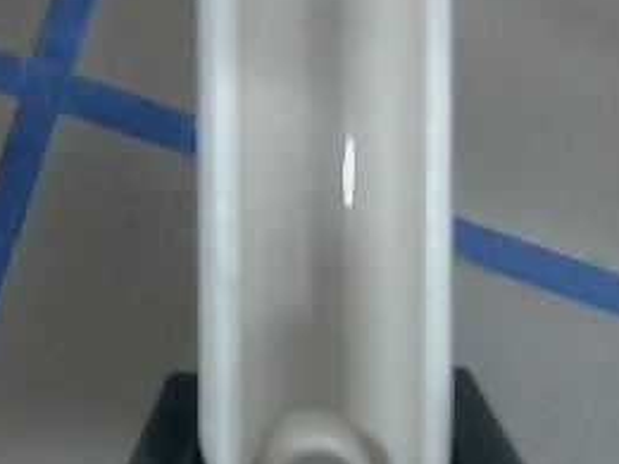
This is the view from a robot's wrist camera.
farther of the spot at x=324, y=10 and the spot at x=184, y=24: the spot at x=184, y=24
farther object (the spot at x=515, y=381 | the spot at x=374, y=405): the spot at x=515, y=381
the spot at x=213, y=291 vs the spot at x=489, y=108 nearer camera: the spot at x=213, y=291
